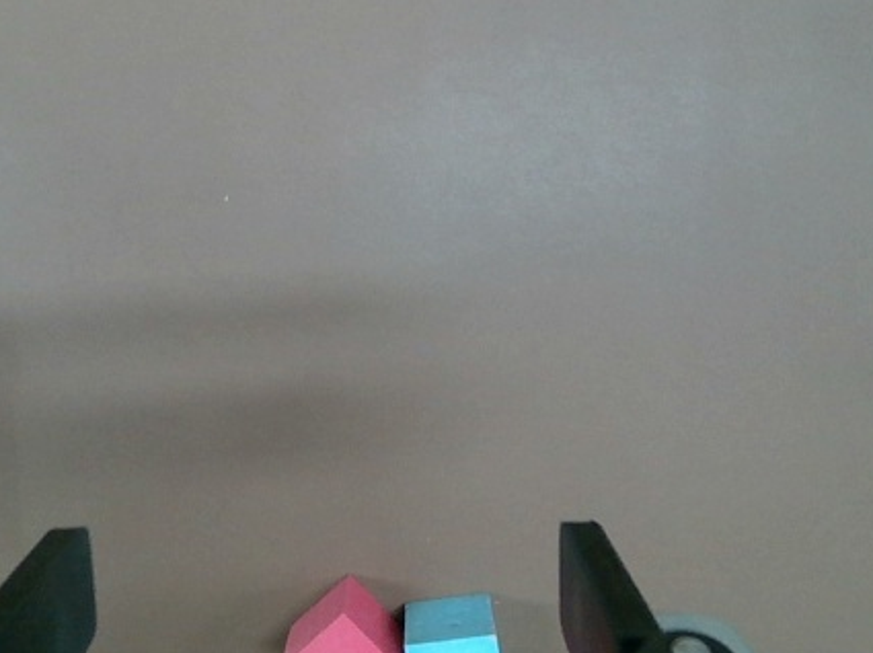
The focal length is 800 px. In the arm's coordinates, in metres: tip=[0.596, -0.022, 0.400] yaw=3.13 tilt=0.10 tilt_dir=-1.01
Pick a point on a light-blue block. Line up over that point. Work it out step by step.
Light-blue block: at (450, 637)
Spot straight below the gripper: (390, 310)
Error right in the picture ≈ 0.038 m
Error up in the picture ≈ -0.215 m
Picture right, in the arm's axes = (cos(yaw), sin(yaw)) = (cos(3.13), sin(3.13)) = (-1.000, 0.012)
Picture up, in the arm's axes = (-sin(yaw), cos(yaw)) = (-0.012, -1.000)
Move = error right * picture right + error up * picture up = 0.038 * (-1.000, 0.012) + (-0.215) * (-0.012, -1.000) = (-0.035, 0.215) m
New position = tip + move = (0.596, -0.022) + (-0.035, 0.215) = (0.561, 0.193) m
Distance to move = sqrt((-0.035)^2 + 0.215^2) = 0.218 m
Lined up before moving (within 0.02 m)? 0.218 >= 0.02, so no
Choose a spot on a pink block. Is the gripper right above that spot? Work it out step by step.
Pink block: at (346, 643)
Spot straight below the gripper: (390, 310)
Error right in the picture ≈ -0.031 m
Error up in the picture ≈ -0.214 m
Picture right, in the arm's axes = (cos(yaw), sin(yaw)) = (cos(3.13), sin(3.13)) = (-1.000, 0.012)
Picture up, in the arm's axes = (-sin(yaw), cos(yaw)) = (-0.012, -1.000)
Move = error right * picture right + error up * picture up = -0.031 * (-1.000, 0.012) + (-0.214) * (-0.012, -1.000) = (0.034, 0.214) m
New position = tip + move = (0.596, -0.022) + (0.034, 0.214) = (0.630, 0.192) m
Distance to move = sqrt(0.034^2 + 0.214^2) = 0.217 m
Lined up (within 0.02 m)? 0.217 >= 0.02, so no
